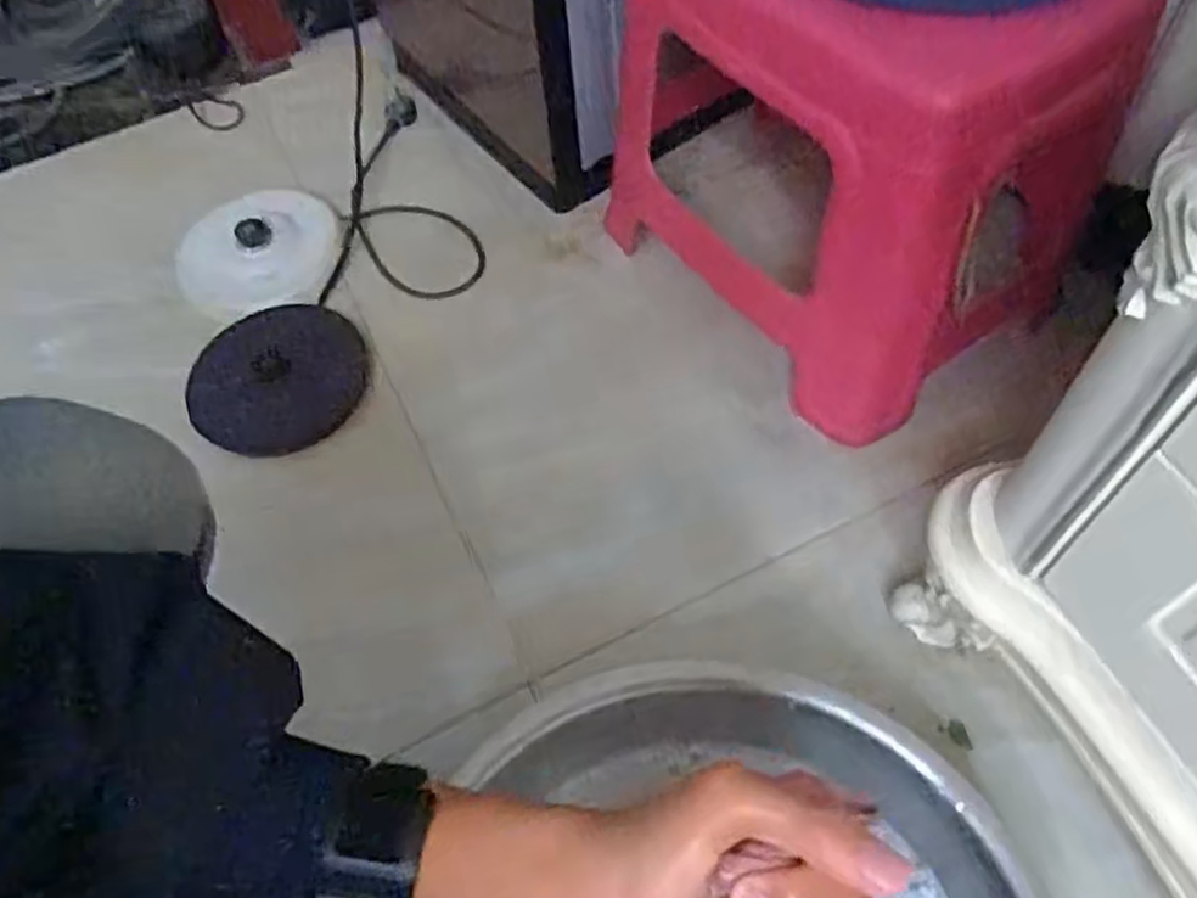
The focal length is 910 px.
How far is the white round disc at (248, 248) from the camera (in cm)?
90.4
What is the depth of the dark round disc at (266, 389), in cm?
83.0
